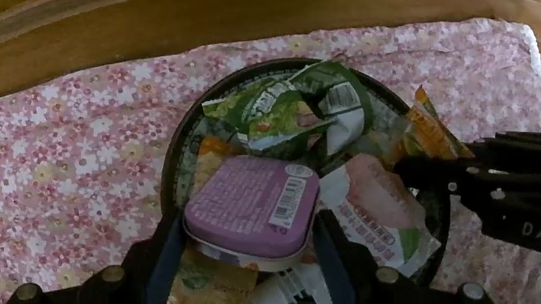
Assuming the camera doesn't move, which way should the pink packet located at (374, 200) be pushed sideways so it sits in the horizontal centre of the image?
A: left B: right
A

left or right: which way does the green packet located at (300, 106) go to reach the round dark plate located at (174, 156)?
A: right B: left
B

Toward which side of the image, left or right, must the pink floral cloth located at (37, 156) move to be horizontally centred?
A: left B: right
B

The flat purple tin located at (253, 204) is where the pink packet located at (374, 200) has to end up. Which way does it move, left or right?
A: right B: left
B

In the camera image, is the pink floral cloth located at (37, 156) up or down from the flat purple tin located at (253, 204)?
A: down B: up
B

From this view, does the flat purple tin located at (253, 204) appear wider than 9cm?
A: No B: Yes
A

Camera-relative depth: does the round dark plate located at (174, 156) move closer or farther to get to the flat purple tin located at (253, 204)?
A: farther B: closer
B

